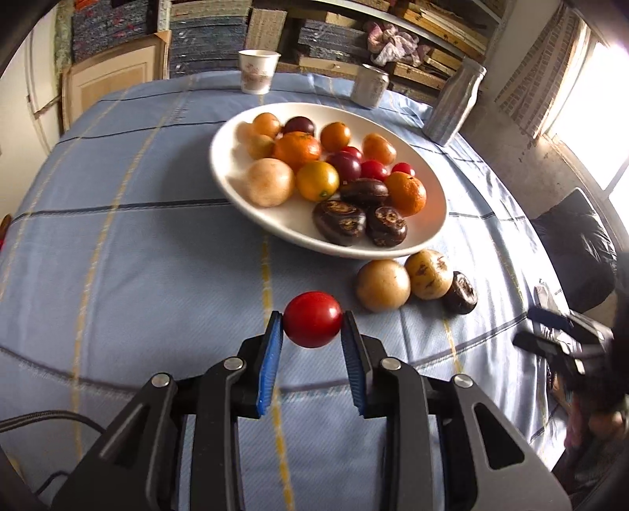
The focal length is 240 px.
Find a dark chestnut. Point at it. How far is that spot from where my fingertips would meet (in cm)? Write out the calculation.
Where the fingertips would meet: at (310, 322), depth: about 13.1 cm
Dark chestnut: at (341, 222), depth: about 17.8 cm
Ahead = object depth - fingertip depth = 17.8 - 13.1 = 4.7 cm
Right of the fingertips: about 2.3 cm
Down from the fingertips: about -6.2 cm
Distance = sqrt(ahead^2 + right^2 + down^2) = sqrt(4.7^2 + 2.3^2 + (-6.2)^2) = 8.1 cm
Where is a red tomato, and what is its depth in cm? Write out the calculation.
Location: (313, 316)
Edge pixels: (283, 319), (341, 319)
Size in pixels = 341 - 283 = 58 px
Physical size: about 2.9 cm
Depth = focal length * physical size / size in pixels = 240 * 2.9 / 58 = 12.0 cm
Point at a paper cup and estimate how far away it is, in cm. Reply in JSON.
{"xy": [258, 64], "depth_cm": 30.9}
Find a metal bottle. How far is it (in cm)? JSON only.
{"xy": [457, 98], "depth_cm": 32.8}
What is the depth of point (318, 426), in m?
0.130
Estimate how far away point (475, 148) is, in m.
1.282
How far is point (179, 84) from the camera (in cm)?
35.1
